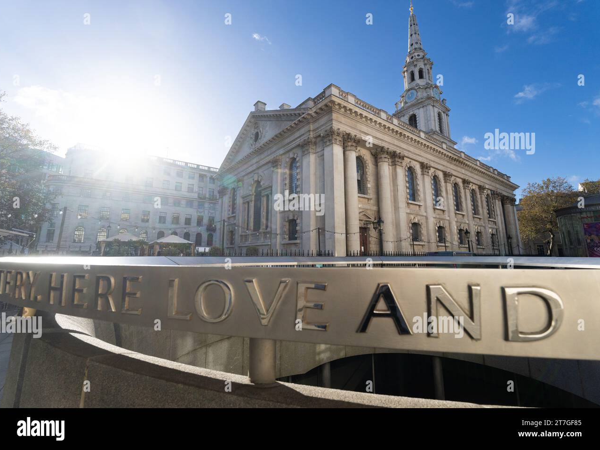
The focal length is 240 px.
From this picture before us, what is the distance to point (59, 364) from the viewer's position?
7.03 feet

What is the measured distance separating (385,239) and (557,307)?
744 inches

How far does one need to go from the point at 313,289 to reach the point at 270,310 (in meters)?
0.28

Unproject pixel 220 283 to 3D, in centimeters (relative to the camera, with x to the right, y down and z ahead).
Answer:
(-50, 37, 151)

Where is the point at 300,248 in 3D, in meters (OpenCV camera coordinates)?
(-0.01, 1.77, 18.39)

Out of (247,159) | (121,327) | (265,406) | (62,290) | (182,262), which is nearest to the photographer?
(265,406)

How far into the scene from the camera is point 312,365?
6.42 meters

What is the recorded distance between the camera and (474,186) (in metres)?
31.0

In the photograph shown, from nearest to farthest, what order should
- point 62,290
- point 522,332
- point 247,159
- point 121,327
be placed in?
point 522,332 → point 62,290 → point 121,327 → point 247,159

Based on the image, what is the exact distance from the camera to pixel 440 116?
3566cm

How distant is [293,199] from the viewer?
67.1 ft

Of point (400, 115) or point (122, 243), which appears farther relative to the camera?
point (400, 115)

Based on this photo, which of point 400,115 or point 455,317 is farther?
point 400,115

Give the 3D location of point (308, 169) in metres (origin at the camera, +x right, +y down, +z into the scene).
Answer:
(0.61, -4.33, 18.67)

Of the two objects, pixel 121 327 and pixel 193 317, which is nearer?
pixel 193 317

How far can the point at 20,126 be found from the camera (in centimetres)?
1783

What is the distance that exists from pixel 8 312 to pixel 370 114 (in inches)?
895

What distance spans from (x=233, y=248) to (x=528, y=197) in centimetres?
4127

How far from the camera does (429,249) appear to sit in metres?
22.0

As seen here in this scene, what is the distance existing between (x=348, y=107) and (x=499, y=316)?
1916 centimetres

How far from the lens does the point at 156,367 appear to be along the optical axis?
185 centimetres

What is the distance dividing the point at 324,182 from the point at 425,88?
29423mm

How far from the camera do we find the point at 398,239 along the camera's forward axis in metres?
19.7
